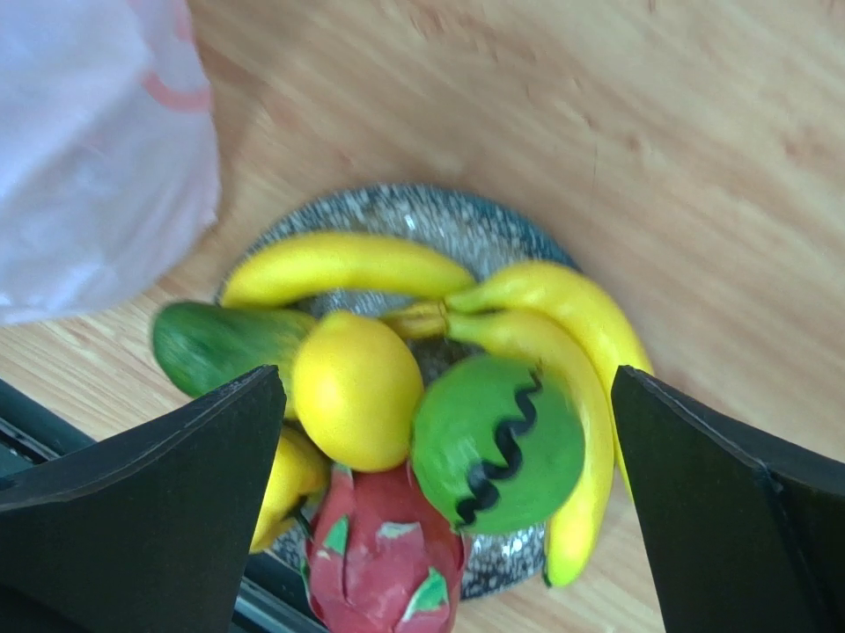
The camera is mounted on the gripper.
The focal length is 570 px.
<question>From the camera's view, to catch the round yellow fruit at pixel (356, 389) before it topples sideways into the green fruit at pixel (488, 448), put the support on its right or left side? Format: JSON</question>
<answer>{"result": "right"}</answer>
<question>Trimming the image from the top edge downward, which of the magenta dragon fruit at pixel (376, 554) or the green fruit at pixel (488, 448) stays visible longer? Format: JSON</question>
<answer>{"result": "the magenta dragon fruit"}</answer>
